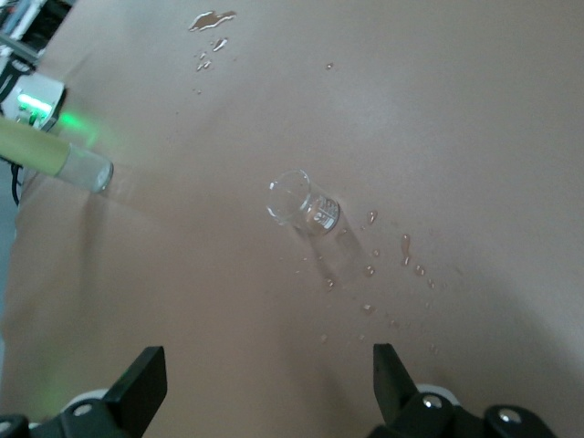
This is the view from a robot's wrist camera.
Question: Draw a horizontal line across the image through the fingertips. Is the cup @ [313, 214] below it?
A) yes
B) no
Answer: B

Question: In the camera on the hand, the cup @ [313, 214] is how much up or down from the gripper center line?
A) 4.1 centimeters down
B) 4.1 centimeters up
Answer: B

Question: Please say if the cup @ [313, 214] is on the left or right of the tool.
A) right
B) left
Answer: A

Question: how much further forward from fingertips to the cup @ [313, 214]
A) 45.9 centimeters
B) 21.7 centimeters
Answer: B

